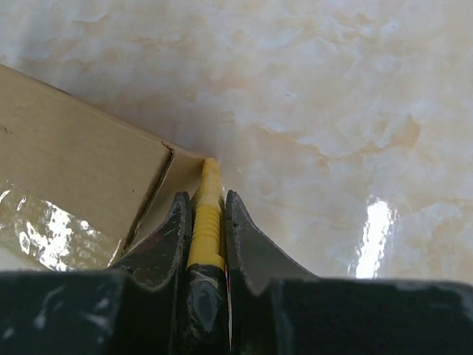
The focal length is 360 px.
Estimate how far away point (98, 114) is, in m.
0.132
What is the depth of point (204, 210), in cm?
12.1
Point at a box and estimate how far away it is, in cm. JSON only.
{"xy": [41, 173], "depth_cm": 13.2}
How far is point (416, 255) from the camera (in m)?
0.210
